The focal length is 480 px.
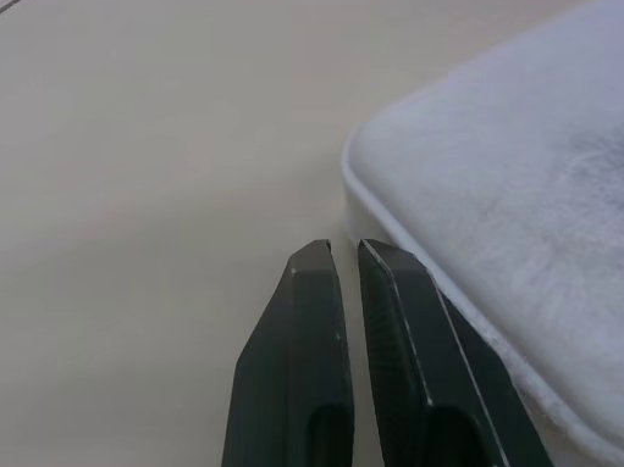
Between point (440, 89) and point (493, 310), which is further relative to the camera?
point (440, 89)

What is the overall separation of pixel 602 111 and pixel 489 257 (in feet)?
0.14

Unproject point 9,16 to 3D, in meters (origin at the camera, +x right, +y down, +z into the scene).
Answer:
(-0.112, -0.080, 0.169)

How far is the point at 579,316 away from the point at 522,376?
13 millimetres

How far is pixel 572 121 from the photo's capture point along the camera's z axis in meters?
0.09

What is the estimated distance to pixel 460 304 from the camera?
76 millimetres

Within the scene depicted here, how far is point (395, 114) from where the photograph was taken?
10.1cm

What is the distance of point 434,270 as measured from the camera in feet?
0.26

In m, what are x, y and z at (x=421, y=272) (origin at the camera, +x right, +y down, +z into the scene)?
(0.016, 0.006, 0.071)

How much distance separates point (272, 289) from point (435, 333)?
4.3 centimetres

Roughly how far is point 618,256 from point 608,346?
16 millimetres

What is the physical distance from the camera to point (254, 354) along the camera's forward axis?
0.220ft

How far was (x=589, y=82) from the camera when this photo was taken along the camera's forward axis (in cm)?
9.9

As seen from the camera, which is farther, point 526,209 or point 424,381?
point 526,209

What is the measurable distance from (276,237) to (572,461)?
2.59 inches

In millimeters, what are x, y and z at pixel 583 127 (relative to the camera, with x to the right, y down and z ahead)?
(52, -20, 93)

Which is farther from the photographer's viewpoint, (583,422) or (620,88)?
(620,88)

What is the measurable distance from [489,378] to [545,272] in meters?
0.02

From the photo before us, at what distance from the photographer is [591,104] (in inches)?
3.76

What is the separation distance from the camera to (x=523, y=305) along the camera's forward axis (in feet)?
0.24

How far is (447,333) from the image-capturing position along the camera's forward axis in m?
0.07
